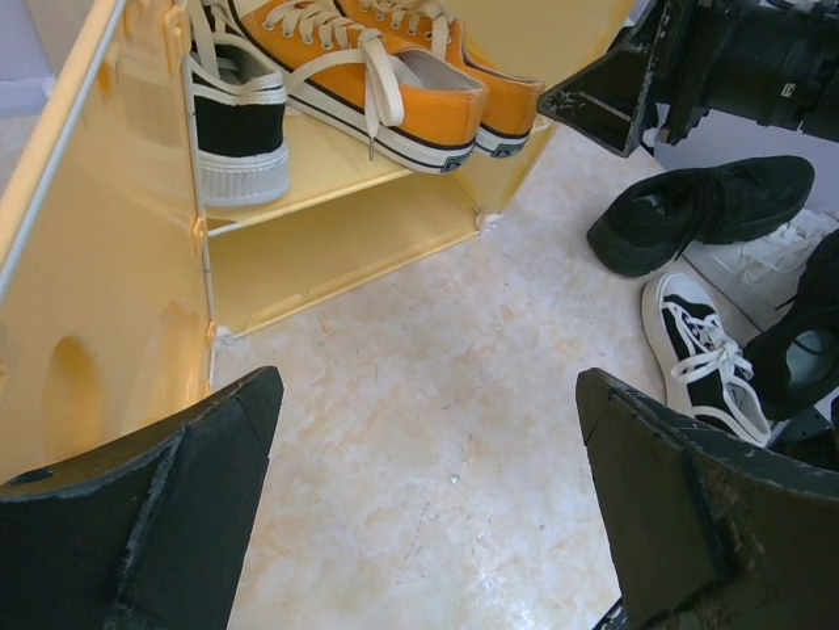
Sorting the image centre and the black-and-white shoe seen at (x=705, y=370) by x descending, which comes first, the object or the centre?
1. the object
2. the centre
1
Would a robot that believes the orange sneaker seen at (x=376, y=85) is further right than the black-and-white shoe in this view be mistaken?
1. no
2. yes
2
Pushing the black sneaker seen at (x=736, y=202) away from the orange sneaker seen at (x=376, y=85): right or left, camera view?
1. left
2. right
2
